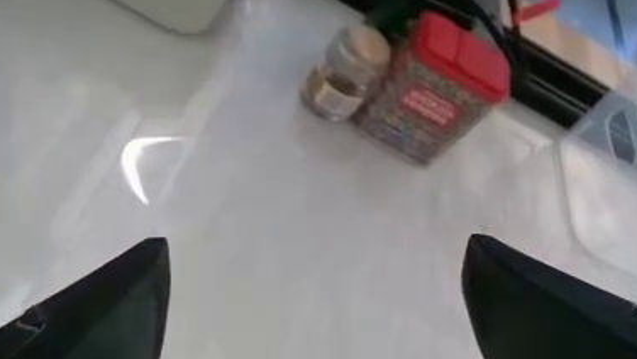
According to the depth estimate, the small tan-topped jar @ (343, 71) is 34.0 centimeters from the camera.
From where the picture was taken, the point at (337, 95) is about 35.0 centimeters away.
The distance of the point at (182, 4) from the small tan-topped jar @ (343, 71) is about 10.9 centimeters.
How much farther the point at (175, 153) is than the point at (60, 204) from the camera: 4.5 centimeters.
